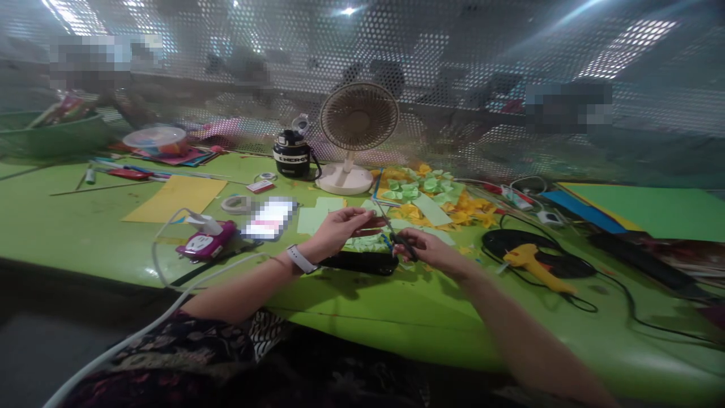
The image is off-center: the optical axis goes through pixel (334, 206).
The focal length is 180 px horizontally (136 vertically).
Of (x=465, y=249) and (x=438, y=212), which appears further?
(x=438, y=212)

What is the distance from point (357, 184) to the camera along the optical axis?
0.547 m

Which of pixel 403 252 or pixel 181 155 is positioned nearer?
pixel 403 252

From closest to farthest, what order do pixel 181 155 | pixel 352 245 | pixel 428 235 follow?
1. pixel 428 235
2. pixel 352 245
3. pixel 181 155

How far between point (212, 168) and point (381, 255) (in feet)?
2.123

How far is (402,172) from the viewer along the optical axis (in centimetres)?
60.9

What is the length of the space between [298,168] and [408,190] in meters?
0.352

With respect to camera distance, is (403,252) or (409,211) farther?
(409,211)

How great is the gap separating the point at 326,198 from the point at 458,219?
0.373 metres

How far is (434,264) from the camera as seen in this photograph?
0.814ft

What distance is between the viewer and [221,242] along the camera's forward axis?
348 mm

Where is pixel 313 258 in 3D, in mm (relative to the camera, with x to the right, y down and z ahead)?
(-31, 103, 263)

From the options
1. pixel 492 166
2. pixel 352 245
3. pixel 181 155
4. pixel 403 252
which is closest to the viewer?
pixel 403 252

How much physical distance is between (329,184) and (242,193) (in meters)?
0.256

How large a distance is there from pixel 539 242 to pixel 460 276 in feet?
1.276

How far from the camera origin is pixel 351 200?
520mm

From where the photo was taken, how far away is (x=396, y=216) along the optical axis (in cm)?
48.8

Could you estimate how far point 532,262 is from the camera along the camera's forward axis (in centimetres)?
35.8

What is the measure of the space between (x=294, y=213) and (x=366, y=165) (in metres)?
0.396

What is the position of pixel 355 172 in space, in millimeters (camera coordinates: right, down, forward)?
(68, -151, 593)

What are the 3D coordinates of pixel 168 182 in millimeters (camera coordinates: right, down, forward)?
(-482, -90, 509)

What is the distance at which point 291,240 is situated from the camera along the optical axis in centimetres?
38.9

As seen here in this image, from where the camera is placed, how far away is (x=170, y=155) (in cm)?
63.1
